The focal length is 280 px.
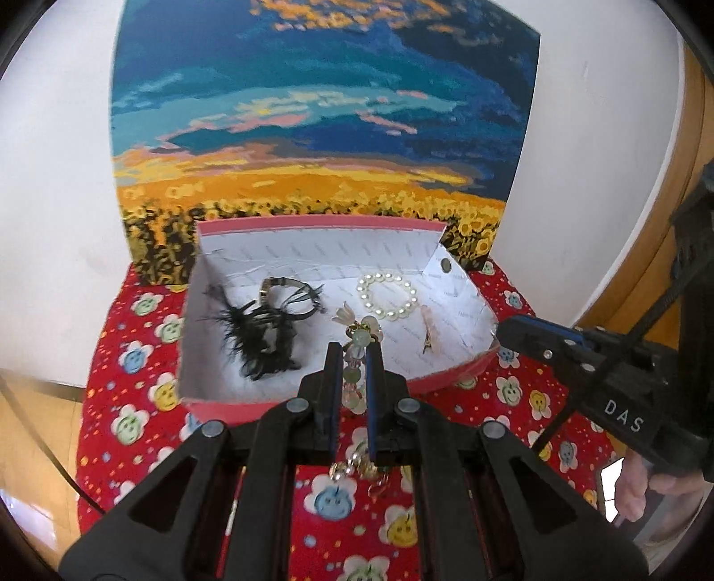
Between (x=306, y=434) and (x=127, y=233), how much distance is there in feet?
0.990

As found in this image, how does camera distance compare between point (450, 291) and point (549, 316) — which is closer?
point (450, 291)

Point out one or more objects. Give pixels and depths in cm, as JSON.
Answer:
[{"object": "box", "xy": [450, 372], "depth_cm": 20.3}]

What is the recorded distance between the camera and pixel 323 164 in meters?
0.251

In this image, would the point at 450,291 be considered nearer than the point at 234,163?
No

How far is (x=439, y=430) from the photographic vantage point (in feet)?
0.218

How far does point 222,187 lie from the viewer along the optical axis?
237 mm

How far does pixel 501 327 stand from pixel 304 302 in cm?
20.2

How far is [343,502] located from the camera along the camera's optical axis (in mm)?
153

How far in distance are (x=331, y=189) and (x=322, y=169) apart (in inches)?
0.93

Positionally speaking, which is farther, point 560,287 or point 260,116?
point 560,287

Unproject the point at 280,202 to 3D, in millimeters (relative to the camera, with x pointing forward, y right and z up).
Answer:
(264, -74, 84)

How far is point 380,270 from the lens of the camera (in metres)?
0.342

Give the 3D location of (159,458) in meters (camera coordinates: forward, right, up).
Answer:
(0.141, -0.151, -0.136)

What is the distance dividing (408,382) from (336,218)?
16.8cm

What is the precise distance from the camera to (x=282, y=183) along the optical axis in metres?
0.252

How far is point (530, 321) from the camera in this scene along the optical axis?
13.4 centimetres

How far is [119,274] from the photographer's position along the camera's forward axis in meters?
0.300
